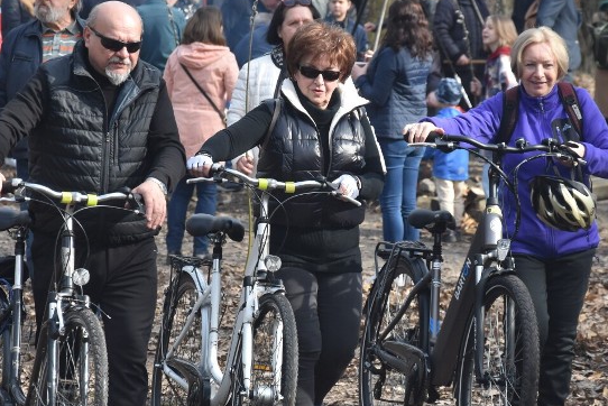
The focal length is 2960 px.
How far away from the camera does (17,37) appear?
17.3 meters

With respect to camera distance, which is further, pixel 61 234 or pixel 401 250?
pixel 401 250

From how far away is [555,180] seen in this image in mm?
12959

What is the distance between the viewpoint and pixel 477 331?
42.0 ft

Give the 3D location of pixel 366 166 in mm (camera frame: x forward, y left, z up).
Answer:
(13705, -288, 168)

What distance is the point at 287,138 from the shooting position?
13.3 meters

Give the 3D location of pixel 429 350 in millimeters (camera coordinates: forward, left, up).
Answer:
(13765, -581, -685)

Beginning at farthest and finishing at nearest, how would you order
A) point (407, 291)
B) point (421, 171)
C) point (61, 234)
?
1. point (421, 171)
2. point (407, 291)
3. point (61, 234)

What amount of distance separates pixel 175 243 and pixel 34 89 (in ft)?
38.0

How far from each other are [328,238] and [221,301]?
1.86ft

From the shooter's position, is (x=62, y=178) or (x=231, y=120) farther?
(x=231, y=120)

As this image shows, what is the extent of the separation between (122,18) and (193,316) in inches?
78.1

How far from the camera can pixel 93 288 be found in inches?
490

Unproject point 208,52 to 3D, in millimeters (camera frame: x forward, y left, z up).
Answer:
(22765, 736, 1158)

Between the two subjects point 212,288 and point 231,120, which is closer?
point 212,288

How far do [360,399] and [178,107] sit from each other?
860cm

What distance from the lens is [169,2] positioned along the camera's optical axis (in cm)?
2987

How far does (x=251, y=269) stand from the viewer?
13.0m

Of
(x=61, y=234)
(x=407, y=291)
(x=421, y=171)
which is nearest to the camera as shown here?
(x=61, y=234)

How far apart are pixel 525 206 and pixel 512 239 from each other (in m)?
0.24

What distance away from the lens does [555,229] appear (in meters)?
13.4

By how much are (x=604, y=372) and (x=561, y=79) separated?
4174mm

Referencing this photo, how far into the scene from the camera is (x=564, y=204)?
12817 millimetres
